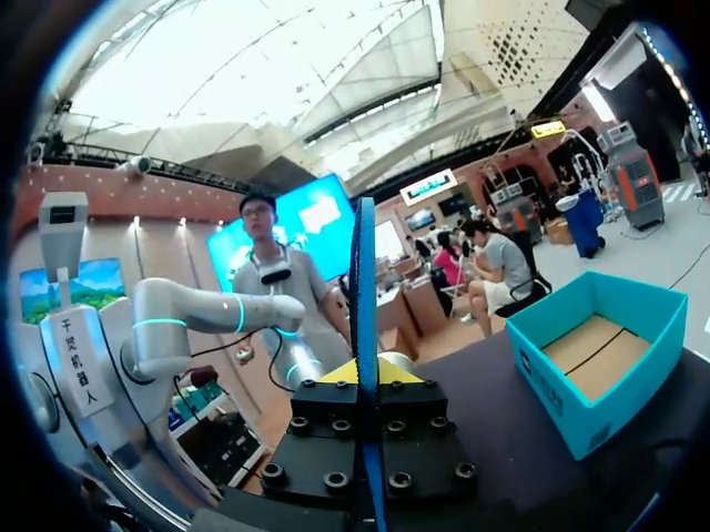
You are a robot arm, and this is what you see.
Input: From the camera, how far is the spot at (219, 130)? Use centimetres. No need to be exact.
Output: 313 cm.
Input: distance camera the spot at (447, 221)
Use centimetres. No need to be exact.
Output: 632 cm.
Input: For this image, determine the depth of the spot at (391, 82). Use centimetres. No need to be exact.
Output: 422 cm.
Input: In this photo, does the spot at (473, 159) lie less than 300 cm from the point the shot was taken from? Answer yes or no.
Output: No.
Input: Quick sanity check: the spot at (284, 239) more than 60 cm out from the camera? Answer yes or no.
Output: Yes.
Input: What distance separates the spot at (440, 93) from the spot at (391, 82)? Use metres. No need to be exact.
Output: 1.43 m.
